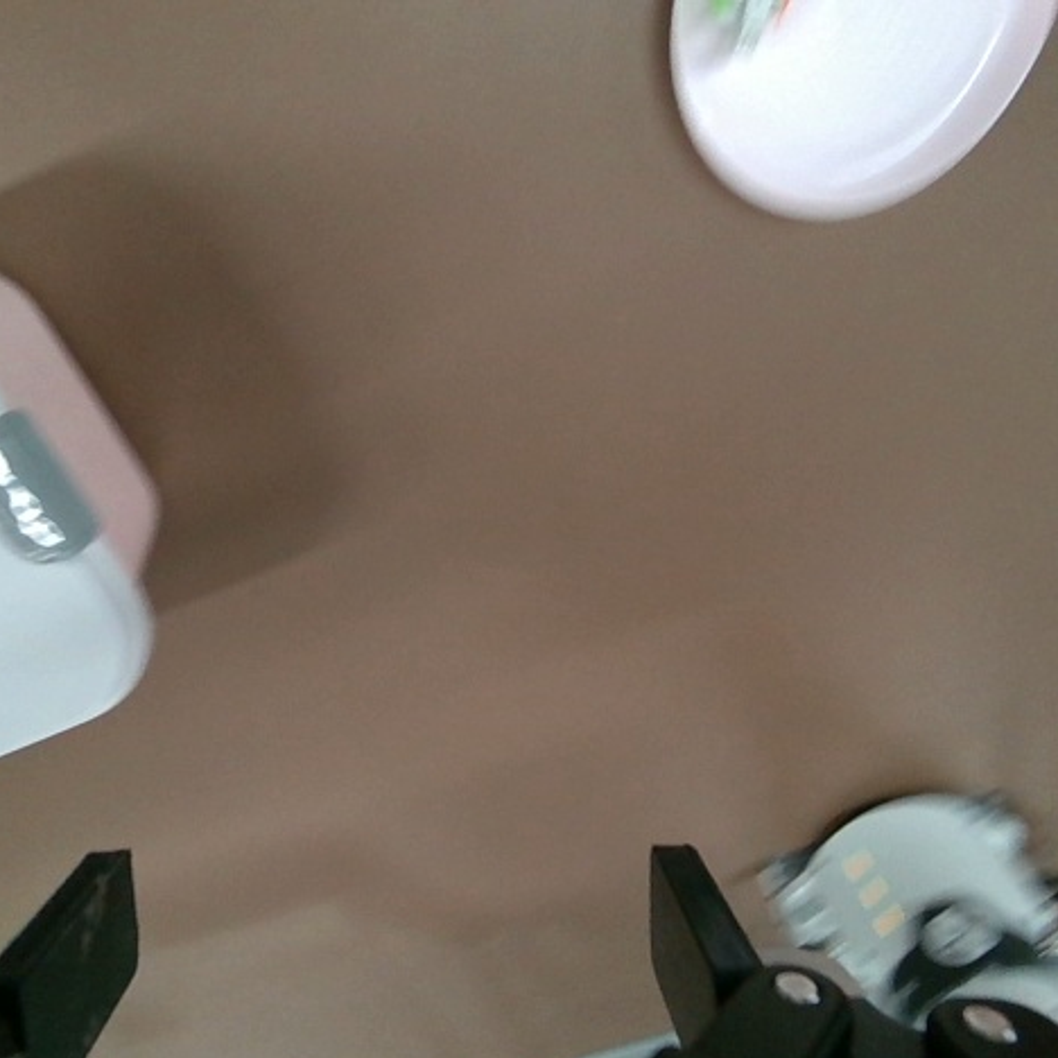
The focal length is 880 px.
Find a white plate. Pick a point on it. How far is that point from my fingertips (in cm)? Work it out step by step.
Where the fingertips would meet: pixel (392, 864), depth: about 16.4 cm
White plate: pixel (860, 100), depth: about 44.5 cm
Forward = object depth - fingertip depth = 44.5 - 16.4 = 28.1 cm
Right of the fingertips: about 22.1 cm
Down from the fingertips: about -28.9 cm
Distance = sqrt(forward^2 + right^2 + down^2) = sqrt(28.1^2 + 22.1^2 + (-28.9)^2) = 46.0 cm
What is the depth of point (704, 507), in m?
0.562
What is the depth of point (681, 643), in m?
0.614
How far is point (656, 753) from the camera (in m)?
0.664
